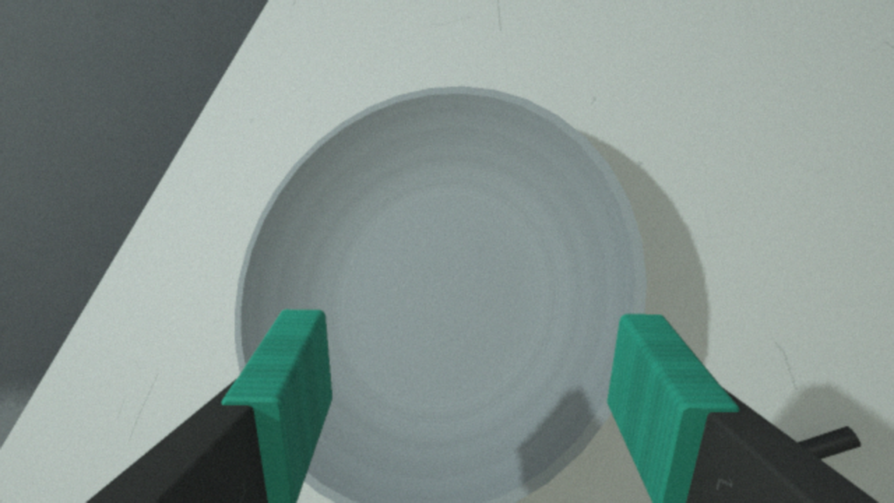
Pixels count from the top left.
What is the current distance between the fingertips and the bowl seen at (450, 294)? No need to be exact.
79 mm
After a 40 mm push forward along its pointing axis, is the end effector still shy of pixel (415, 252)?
yes
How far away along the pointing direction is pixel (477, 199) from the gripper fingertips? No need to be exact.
95 mm
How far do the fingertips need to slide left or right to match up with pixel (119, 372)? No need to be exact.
165 mm to the left
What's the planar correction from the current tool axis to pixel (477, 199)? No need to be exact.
6 mm to the right and 11 mm up
